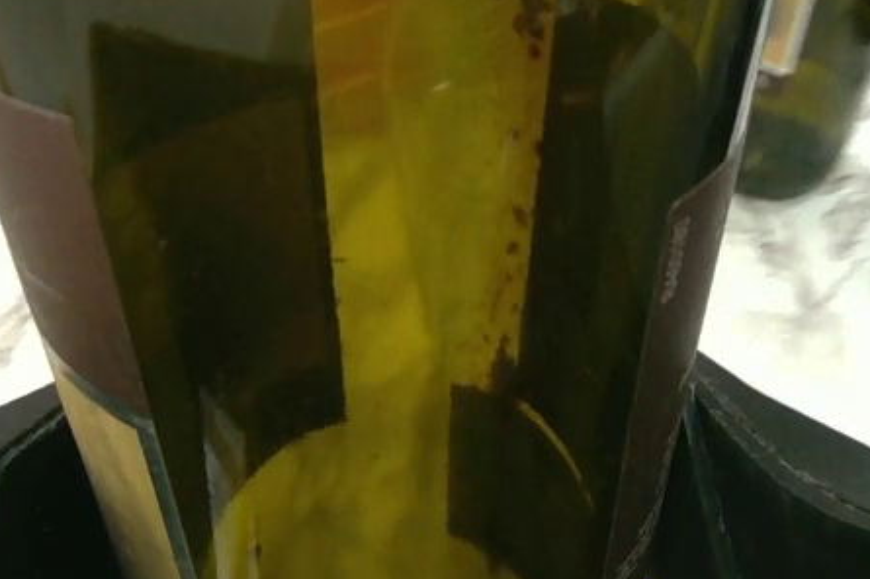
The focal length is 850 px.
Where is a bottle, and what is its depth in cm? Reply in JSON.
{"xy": [388, 147], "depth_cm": 6.0}
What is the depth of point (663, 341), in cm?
7.5
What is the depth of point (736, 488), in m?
0.093
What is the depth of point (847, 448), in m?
0.090
